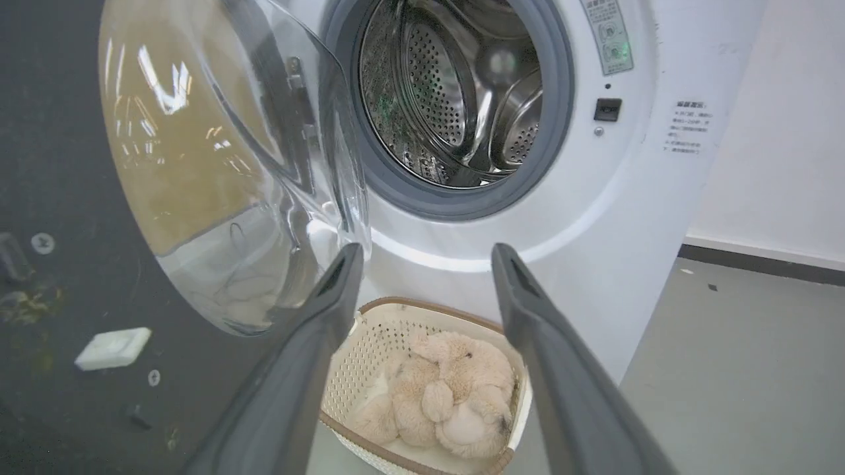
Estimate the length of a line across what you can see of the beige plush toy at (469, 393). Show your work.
Actual size ≈ 13.0 cm
Endpoints: (422, 402), (513, 386)
Size in pixels = √((513 - 422)² + (402 - 386)²) = 92 px
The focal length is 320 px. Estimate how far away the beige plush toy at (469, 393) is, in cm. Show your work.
Depth = focal length · actual size / size in pixels = 320 · 13.0 / 92 = 45.2 cm
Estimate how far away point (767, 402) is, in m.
0.518
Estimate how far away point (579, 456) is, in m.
0.054
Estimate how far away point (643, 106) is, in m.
0.303
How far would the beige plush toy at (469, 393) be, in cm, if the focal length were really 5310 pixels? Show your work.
Depth = focal length · actual size / size in pixels = 5310 · 13.0 / 92 = 750.3 cm
